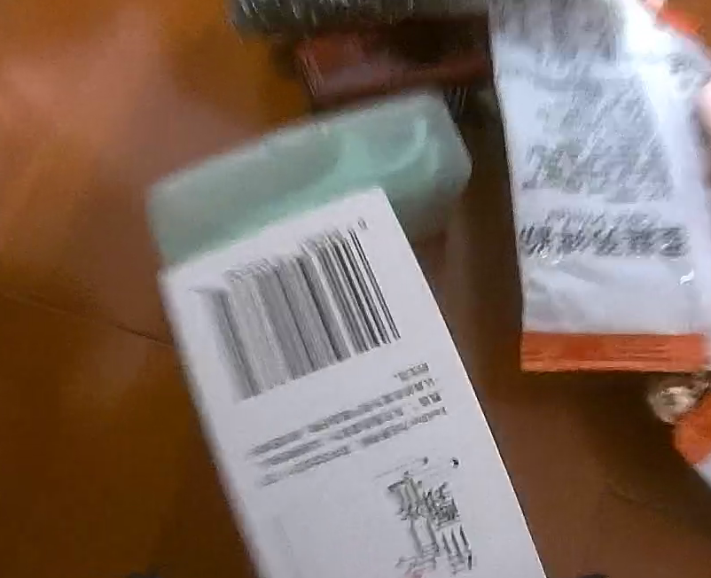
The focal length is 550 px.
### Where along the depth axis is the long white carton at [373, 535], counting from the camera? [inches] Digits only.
4.1

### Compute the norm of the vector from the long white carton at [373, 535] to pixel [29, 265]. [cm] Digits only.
22.5

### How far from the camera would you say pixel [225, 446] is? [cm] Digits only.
11.3

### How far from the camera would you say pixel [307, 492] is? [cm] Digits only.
10.9

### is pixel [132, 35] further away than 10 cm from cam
yes

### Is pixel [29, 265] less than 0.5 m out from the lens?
yes

